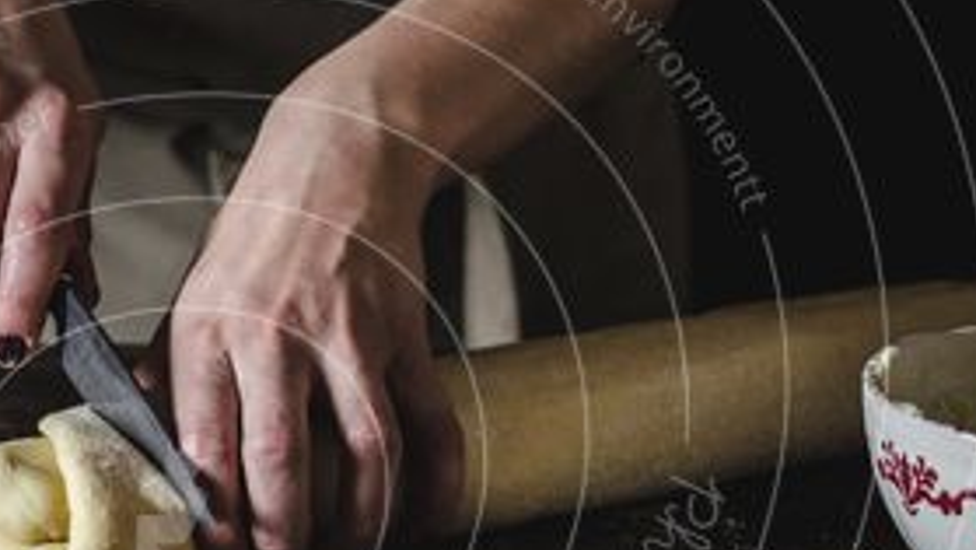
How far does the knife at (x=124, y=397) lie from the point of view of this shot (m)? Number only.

1.41

